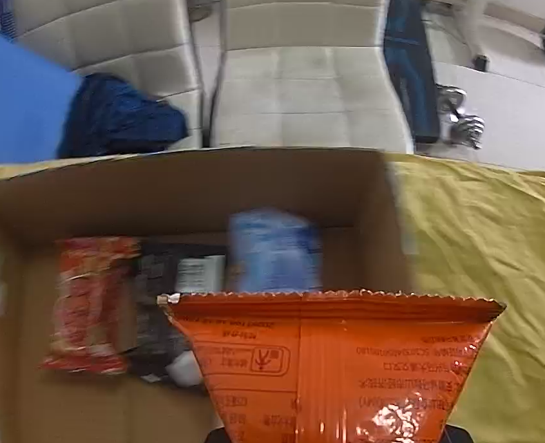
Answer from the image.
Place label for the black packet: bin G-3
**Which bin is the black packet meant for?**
The black packet is meant for bin G-3.

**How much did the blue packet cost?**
The photo doesn't show a price, so I can't tell what it cost.

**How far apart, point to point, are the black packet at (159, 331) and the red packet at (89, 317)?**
Approx. 5.8 centimetres.

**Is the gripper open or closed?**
Seems closed on a packet

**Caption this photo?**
An orange packet is held over an open cardboard box with a few other packets inside.

